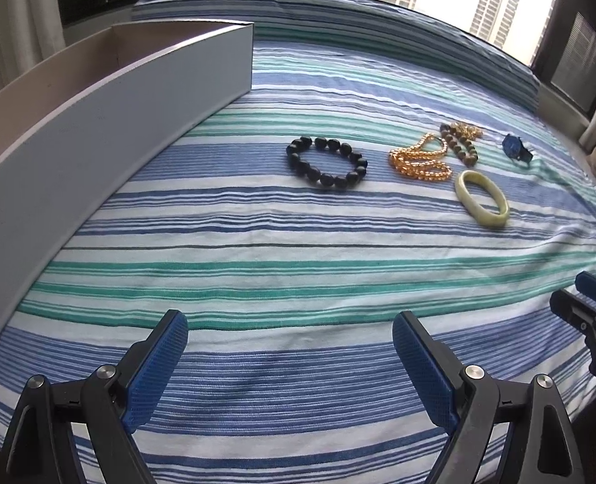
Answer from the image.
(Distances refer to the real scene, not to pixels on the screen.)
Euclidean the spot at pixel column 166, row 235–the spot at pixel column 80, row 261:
7.9 cm
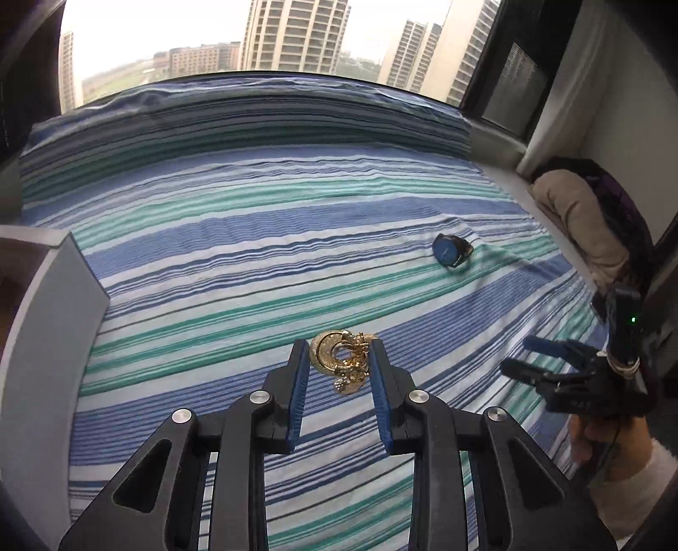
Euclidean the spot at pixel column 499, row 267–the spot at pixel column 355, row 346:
38.1 cm
